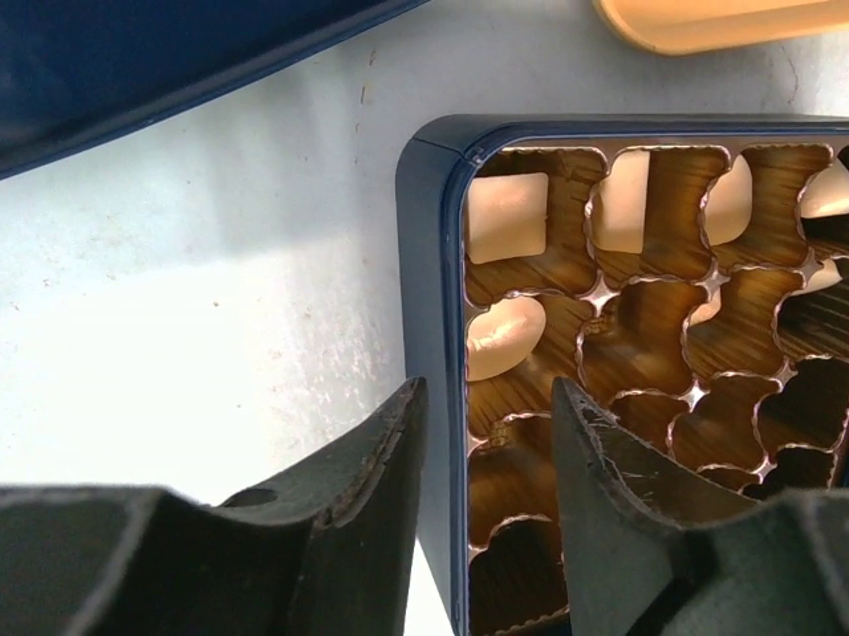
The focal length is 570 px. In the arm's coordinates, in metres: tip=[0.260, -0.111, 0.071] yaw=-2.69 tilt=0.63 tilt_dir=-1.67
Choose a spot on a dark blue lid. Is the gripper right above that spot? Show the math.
Dark blue lid: pixel (57, 72)
Spot straight below the gripper: (476, 372)
Error right in the picture ≈ -0.094 m
Error up in the picture ≈ 0.078 m
Picture right, in the arm's axes = (cos(yaw), sin(yaw)) = (cos(-2.69), sin(-2.69)) = (-0.900, -0.436)
Picture up, in the arm's axes = (-sin(yaw), cos(yaw)) = (0.436, -0.900)
Move = error right * picture right + error up * picture up = -0.094 * (-0.900, -0.436) + 0.078 * (0.436, -0.900) = (0.119, -0.029) m
Goal = tip + move = (0.260, -0.111) + (0.119, -0.029) = (0.379, -0.140) m
Length of the move = sqrt(0.119^2 + (-0.029)^2) = 0.122 m
Lined up (within 0.02 m)? 0.122 >= 0.02, so no
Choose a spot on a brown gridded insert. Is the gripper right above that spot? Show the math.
Brown gridded insert: pixel (738, 387)
Spot straight below the gripper: (476, 372)
Error right in the picture ≈ 0.124 m
Error up in the picture ≈ -0.040 m
Picture right, in the arm's axes = (cos(yaw), sin(yaw)) = (cos(-2.69), sin(-2.69)) = (-0.900, -0.436)
Picture up, in the arm's axes = (-sin(yaw), cos(yaw)) = (0.436, -0.900)
Move = error right * picture right + error up * picture up = 0.124 * (-0.900, -0.436) + (-0.040) * (0.436, -0.900) = (-0.129, -0.018) m
Goal = tip + move = (0.260, -0.111) + (-0.129, -0.018) = (0.131, -0.129) m
Length of the move = sqrt((-0.129)^2 + (-0.018)^2) = 0.130 m
Lined up (within 0.02 m)? 0.130 >= 0.02, so no
